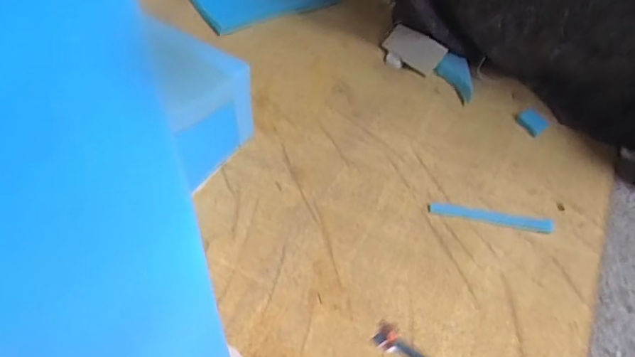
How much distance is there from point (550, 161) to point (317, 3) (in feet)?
2.38

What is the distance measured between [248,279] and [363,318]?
0.21 m

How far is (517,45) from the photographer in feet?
3.79

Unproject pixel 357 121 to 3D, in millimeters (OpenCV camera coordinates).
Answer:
(90, -128, 1160)

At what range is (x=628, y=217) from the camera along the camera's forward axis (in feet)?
3.49

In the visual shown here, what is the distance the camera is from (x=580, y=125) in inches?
45.87

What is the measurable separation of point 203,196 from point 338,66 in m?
0.49

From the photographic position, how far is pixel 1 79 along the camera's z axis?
73.9 centimetres

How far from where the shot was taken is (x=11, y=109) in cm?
74.7

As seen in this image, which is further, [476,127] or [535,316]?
[476,127]

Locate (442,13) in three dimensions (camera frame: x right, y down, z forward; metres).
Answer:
(0.286, -0.377, 1.193)

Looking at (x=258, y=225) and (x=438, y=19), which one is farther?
(x=438, y=19)

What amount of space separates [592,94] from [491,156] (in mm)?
249

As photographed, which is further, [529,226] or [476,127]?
[476,127]

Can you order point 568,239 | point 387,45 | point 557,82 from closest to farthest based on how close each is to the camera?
point 568,239 < point 557,82 < point 387,45

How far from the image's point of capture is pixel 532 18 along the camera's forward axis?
1085 mm

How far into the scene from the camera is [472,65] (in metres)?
1.25

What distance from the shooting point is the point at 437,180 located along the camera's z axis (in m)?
1.09

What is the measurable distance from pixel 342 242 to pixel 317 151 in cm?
22.5

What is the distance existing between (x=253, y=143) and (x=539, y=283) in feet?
2.01

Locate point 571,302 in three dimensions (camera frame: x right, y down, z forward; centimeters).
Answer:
(45.4, 22.1, 92.9)

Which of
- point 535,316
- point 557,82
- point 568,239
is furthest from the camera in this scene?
point 557,82

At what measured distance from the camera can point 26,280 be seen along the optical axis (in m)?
0.77
